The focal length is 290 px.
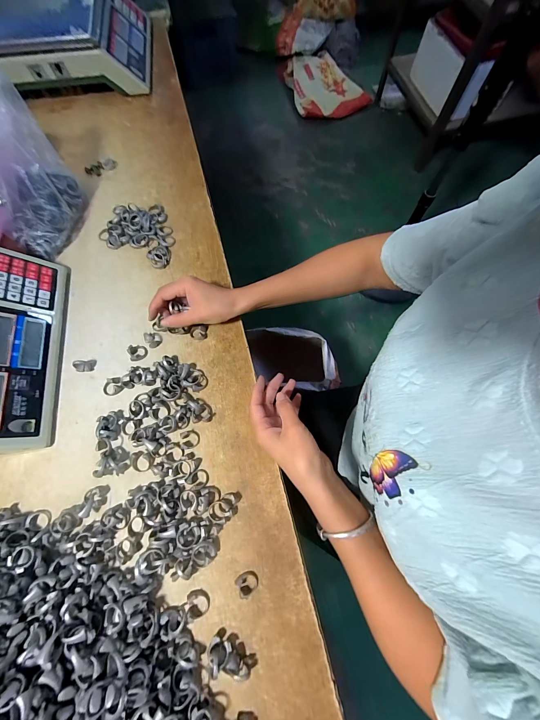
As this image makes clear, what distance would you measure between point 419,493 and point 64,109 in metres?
0.91

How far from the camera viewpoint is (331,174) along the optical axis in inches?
64.20

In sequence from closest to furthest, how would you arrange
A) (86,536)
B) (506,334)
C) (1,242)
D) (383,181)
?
(506,334), (86,536), (1,242), (383,181)

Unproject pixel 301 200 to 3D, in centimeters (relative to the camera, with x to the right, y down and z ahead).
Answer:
(17.1, -86.3, 156.1)

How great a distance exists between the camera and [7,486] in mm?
360

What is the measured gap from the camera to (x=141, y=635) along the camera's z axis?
0.962 ft

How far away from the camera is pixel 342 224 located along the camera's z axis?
1.65 m

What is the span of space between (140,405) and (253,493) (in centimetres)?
18.5

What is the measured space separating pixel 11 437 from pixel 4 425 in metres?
0.02

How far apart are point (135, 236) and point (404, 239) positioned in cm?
41.3

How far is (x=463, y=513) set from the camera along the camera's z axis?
0.19 metres

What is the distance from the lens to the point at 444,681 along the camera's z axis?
0.23 metres

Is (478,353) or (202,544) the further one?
(202,544)

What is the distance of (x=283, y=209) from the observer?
1.52 m

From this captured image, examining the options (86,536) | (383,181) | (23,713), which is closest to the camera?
(23,713)

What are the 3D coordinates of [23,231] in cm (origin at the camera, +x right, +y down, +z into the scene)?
(-38.5, -20.0, 45.1)

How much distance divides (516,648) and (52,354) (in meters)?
0.53

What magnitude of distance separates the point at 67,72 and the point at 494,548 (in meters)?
0.95

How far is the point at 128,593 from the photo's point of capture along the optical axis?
0.30 meters

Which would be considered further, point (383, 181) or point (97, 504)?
point (383, 181)

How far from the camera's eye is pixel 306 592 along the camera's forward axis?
32.0 centimetres

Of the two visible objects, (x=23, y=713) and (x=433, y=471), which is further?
(x=23, y=713)

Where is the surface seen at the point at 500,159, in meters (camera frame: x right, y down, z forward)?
(1.351, -1.178, 1.698)
